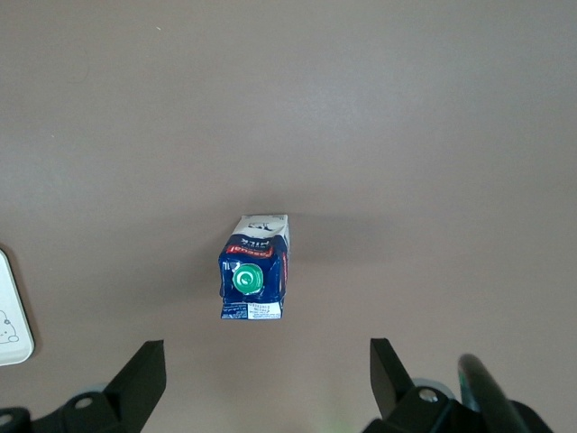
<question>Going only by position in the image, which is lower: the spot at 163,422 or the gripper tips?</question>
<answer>In the image, the spot at 163,422 appears lower than the gripper tips.</answer>
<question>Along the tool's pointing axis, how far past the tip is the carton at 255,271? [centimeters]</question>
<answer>21.3 cm along the approach axis.</answer>
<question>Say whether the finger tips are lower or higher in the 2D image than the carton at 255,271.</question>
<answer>The finger tips are lower in the 2D image.</answer>
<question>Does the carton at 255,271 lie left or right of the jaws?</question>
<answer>Should be left.</answer>
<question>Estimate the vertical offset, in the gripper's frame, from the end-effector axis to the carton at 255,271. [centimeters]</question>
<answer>It's 2.3 cm down in the gripper's frame.</answer>
